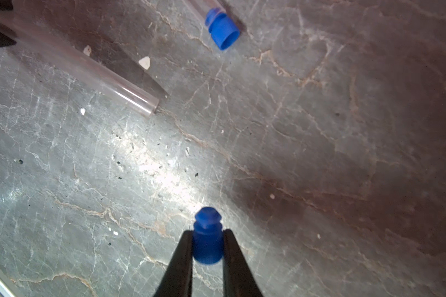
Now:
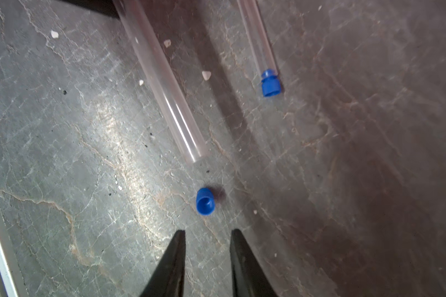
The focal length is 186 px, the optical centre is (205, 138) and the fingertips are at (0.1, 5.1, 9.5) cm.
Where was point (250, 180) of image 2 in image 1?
[249, 161]
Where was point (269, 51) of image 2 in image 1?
out of view
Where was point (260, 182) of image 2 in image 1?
[263, 158]
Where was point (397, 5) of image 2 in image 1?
out of view
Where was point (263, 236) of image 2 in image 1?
[295, 220]
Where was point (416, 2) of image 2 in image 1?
out of view
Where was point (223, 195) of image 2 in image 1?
[226, 193]
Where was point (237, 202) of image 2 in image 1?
[245, 194]
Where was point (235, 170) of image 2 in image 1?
[228, 158]
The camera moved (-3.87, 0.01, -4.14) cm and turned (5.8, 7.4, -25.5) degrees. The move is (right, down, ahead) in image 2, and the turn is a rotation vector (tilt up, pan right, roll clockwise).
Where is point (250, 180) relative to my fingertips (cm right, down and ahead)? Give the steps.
In image 1: (249, 161)
Lens distortion: small
With the camera's turn undone = (249, 161) rotated by (-5.8, -7.4, 25.5) degrees = (207, 191)
Disparity in x = 207 − 250 = -43 px
Pixels from centre = 207 − 205 = 2 px
Depth = (focal length × move right − pixels from centre × move ahead) ÷ disparity = (186 × (-3.87) − 2 × (-4.14)) ÷ (-43) = (-719.82 − (-8.28)) ÷ (-43) = -711.54 ÷ (-43) = 16.5 cm
Right of the camera ≈ 4.0 cm
Down from the camera ≈ 3.5 cm
Offset = (right, down, depth) − fingertips = (4.0, 3.5, 16.5) − (0.1, 5.1, 9.5) = (3.9, -1.6, 7.0) cm
Would closing now pinch that exact spot? no
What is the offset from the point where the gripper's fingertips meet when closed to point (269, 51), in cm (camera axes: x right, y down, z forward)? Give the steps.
In image 1: out of view, so can't triangulate
Depth ≈ 16.4 cm
Right of the camera ≈ 5.6 cm
Down from the camera ≈ -7.2 cm
Offset = (right, down, depth) − fingertips = (5.6, -7.2, 16.4) − (0.1, 5.1, 9.5) = (5.5, -12.3, 6.9) cm
Would closing now pinch that exact spot? no
